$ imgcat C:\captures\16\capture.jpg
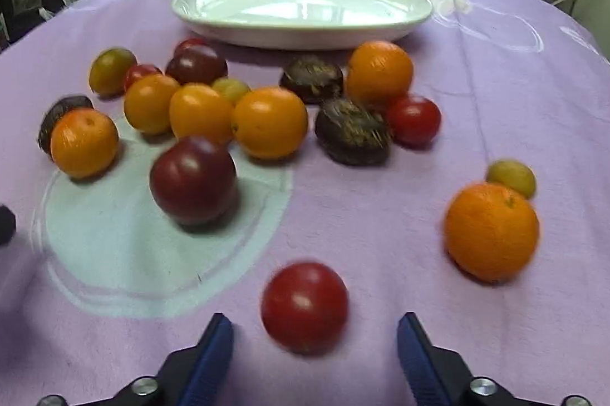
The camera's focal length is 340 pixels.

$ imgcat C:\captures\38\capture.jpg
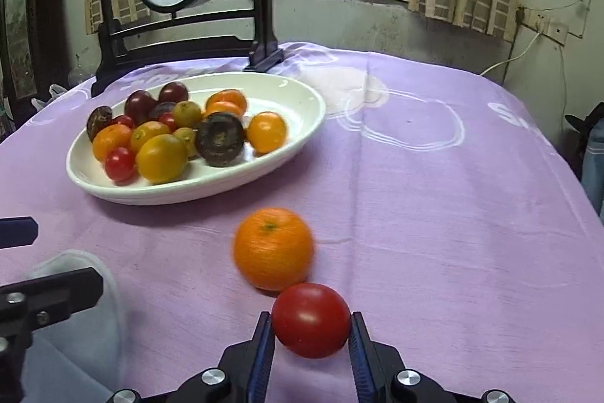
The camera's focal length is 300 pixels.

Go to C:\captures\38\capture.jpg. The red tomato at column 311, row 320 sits 108 millimetres from the camera.
